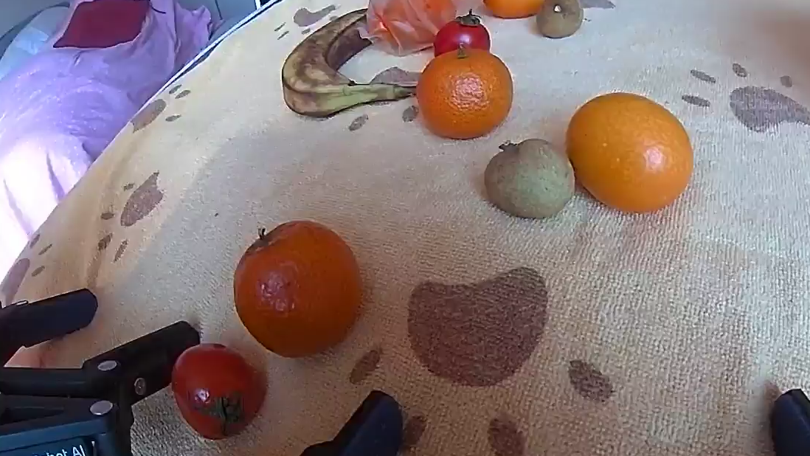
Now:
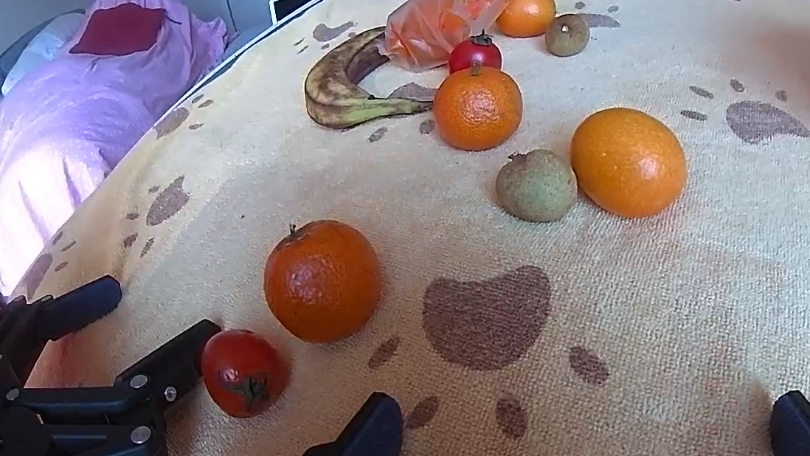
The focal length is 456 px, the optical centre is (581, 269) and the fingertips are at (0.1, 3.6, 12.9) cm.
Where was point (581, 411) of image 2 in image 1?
[583, 433]
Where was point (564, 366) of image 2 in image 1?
[564, 382]
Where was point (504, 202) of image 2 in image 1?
[495, 197]
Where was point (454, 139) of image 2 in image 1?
[439, 127]
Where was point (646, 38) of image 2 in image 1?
[644, 20]
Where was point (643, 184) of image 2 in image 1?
[649, 178]
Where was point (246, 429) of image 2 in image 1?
[222, 451]
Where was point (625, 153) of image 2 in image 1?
[629, 144]
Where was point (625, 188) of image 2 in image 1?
[629, 182]
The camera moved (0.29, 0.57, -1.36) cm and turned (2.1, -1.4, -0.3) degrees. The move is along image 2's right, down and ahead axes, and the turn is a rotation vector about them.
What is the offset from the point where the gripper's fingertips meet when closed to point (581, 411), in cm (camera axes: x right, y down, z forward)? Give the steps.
Same point in image 1: (583, 433)
Lens distortion: small
Corrected for the turn = (583, 433) rotated by (-2.1, 1.4, 0.3) degrees = (593, 452)
Disparity in y = 452 − 411 = 41 px
Pixels from centre = 452 − 269 = 183 px
Depth = (focal length × move down − pixels from centre × move ahead) / disparity = (456 × 0.57 − 183 × (-1.36)) / 41 = (259.92 − (-248.88)) / 41 = 508.8 / 41 = 12.4 cm
Right of the camera = (x − centre x) × depth / focal length = (581 − 581) × 12.4 / 456 = 0.0 cm
Down from the camera = (y − centre y) × depth / focal length = (411 − 269) × 12.4 / 456 = 3.9 cm
Offset = (right, down, depth) − fingertips = (0.0, 3.9, 12.4) − (0.1, 3.6, 12.9) = (-0.1, 0.3, -0.5) cm
Would closing now pinch that exact spot? yes
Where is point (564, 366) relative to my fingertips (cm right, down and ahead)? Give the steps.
Same point in image 1: (564, 382)
Lens distortion: small
Corrected for the turn = (564, 382) rotated by (-2.1, 1.4, 0.3) degrees = (574, 400)
Disparity in y = 400 − 366 = 34 px
Pixels from centre = 400 − 269 = 131 px
Depth = (focal length × move down − pixels from centre × move ahead) / disparity = (456 × 0.57 − 131 × (-1.36)) / 34 = (259.92 − (-178.16)) / 34 = 438.08 / 34 = 12.9 cm
Right of the camera = (x − centre x) × depth / focal length = (564 − 581) × 12.9 / 456 = -0.5 cm
Down from the camera = (y − centre y) × depth / focal length = (366 − 269) × 12.9 / 456 = 2.7 cm
Offset = (right, down, depth) − fingertips = (-0.5, 2.7, 12.9) − (0.1, 3.6, 12.9) = (-0.6, -0.9, 0.0) cm
Would closing now pinch that exact spot? yes
